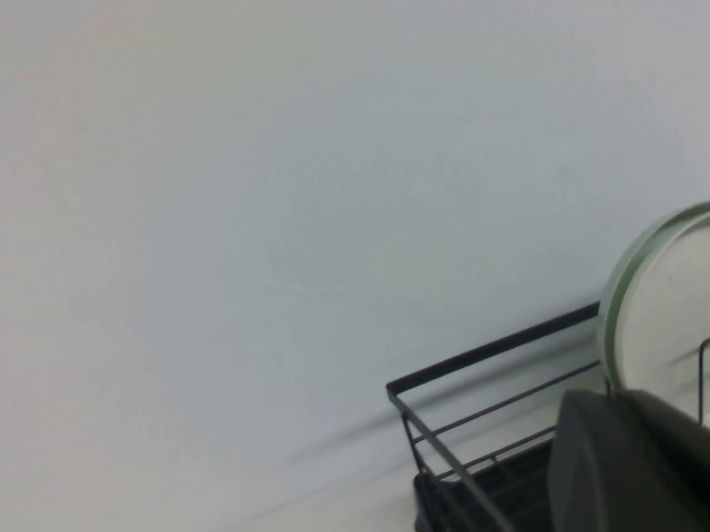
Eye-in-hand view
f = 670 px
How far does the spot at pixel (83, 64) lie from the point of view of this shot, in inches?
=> Roughly 17.6 in.
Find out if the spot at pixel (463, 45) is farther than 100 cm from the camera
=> No.
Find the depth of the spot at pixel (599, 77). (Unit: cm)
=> Roughly 56.8 cm.
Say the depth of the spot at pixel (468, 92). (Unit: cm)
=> Roughly 53.6 cm.
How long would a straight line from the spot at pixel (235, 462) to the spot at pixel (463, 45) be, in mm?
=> Roughly 385 mm.
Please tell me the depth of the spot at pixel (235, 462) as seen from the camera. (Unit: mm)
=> Roughly 568 mm.
